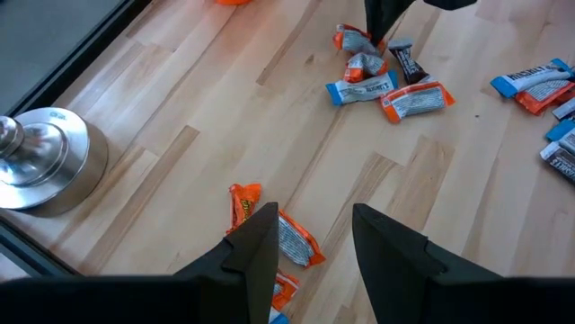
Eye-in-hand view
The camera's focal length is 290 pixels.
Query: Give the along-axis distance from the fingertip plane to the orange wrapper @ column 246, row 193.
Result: 191 mm
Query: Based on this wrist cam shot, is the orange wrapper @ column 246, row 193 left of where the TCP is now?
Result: yes
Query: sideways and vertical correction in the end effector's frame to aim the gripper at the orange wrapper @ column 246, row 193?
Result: 58 mm to the left, 83 mm down
